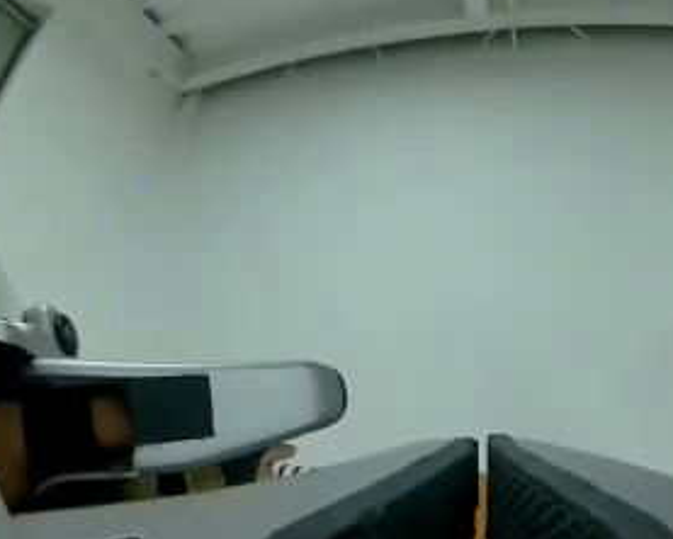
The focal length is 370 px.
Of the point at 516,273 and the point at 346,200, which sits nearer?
the point at 516,273

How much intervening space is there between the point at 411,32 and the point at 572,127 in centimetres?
97.2

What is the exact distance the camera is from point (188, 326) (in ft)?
6.869

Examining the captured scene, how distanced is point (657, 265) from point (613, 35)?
4.307 ft

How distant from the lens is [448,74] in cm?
173.0

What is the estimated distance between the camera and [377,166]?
5.810ft

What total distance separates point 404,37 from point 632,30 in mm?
1263

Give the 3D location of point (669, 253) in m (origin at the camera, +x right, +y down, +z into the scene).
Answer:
(1.293, -0.058, 1.059)

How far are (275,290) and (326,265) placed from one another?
0.291 metres

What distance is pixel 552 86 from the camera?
1452mm

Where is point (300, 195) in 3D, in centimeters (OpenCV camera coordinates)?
(-19.2, -37.2, 193.9)

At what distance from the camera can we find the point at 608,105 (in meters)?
1.300

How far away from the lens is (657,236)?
3.600ft

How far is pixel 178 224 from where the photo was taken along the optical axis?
91.26 inches

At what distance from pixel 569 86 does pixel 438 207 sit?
90.8cm

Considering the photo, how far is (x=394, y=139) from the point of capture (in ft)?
5.794

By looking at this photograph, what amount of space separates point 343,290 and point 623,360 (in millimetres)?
1218

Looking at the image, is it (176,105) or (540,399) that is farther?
(176,105)

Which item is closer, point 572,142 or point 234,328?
point 572,142

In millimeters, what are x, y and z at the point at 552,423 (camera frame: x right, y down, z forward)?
(770, 605, 1165)

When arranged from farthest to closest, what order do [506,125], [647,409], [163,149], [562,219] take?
[163,149]
[506,125]
[562,219]
[647,409]

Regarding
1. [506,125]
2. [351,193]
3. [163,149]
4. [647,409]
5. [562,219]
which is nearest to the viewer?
[647,409]

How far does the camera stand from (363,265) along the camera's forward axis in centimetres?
167.9
